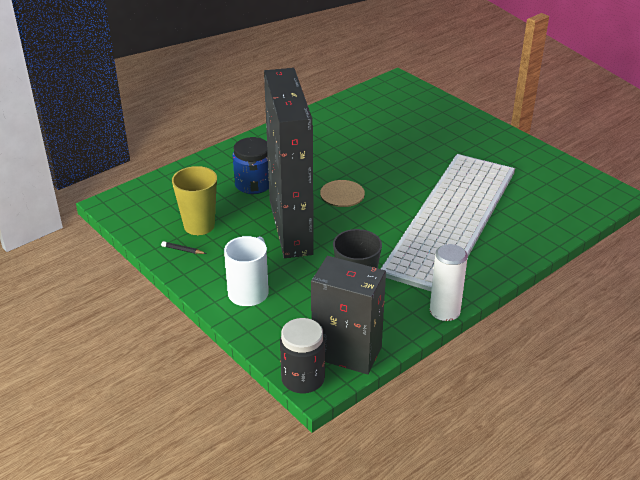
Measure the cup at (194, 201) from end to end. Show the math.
True size ~ 13.1 cm
Opposite edges: (194, 166), (194, 234)
Size in pixels = 234 - 166 = 68 px
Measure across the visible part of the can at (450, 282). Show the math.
True size ~ 4.9 cm
Opposite edges: (433, 280), (463, 284)
Size in pixels = sqrt((463 - 433)**2 + (284 - 280)**2) = 30 px
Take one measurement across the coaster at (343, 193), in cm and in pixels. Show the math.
True size ~ 9.0 cm
Opposite edges: (320, 193), (364, 193)
Size in pixels = 364 - 320 = 44 px
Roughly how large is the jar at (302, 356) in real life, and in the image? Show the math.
True size ~ 11.7 cm
Opposite edges: (302, 318), (302, 392)
Size in pixels = 392 - 318 = 74 px
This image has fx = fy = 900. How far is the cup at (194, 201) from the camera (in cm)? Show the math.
Depth = focal length * true size / size in pixels = 900 * 13.1 / 68 = 173.4 cm
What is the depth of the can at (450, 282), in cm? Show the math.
Depth = focal length * true size / size in pixels = 900 * 4.9 / 30 = 147.0 cm
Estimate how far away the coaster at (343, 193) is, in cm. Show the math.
Depth = focal length * true size / size in pixels = 900 * 9.0 / 44 = 184.1 cm
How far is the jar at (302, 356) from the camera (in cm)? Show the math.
Depth = focal length * true size / size in pixels = 900 * 11.7 / 74 = 142.3 cm
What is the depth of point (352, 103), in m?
2.132
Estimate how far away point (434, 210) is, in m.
1.766
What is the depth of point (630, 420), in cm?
243.0
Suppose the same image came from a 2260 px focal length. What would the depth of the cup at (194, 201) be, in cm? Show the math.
Depth = focal length * true size / size in pixels = 2260 * 13.1 / 68 = 435.4 cm
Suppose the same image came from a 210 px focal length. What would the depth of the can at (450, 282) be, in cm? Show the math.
Depth = focal length * true size / size in pixels = 210 * 4.9 / 30 = 34.3 cm
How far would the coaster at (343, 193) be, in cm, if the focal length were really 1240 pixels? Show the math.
Depth = focal length * true size / size in pixels = 1240 * 9.0 / 44 = 253.6 cm
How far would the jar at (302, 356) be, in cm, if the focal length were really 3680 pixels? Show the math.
Depth = focal length * true size / size in pixels = 3680 * 11.7 / 74 = 581.8 cm
